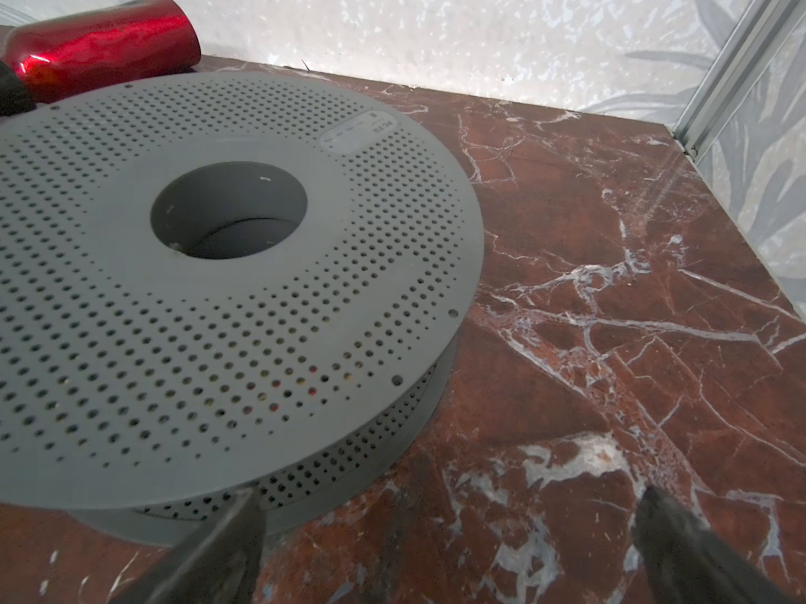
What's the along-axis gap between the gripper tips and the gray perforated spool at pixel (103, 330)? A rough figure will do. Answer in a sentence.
Ignoring sideways offset, the gray perforated spool at pixel (103, 330) is ahead of the fingertips along the gripper's pointing direction by 3cm.
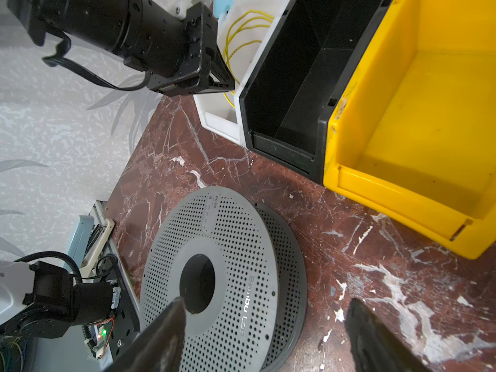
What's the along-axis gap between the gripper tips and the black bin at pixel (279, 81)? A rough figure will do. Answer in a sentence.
Ignoring sideways offset, the black bin at pixel (279, 81) is ahead of the fingertips along the gripper's pointing direction by 23cm.
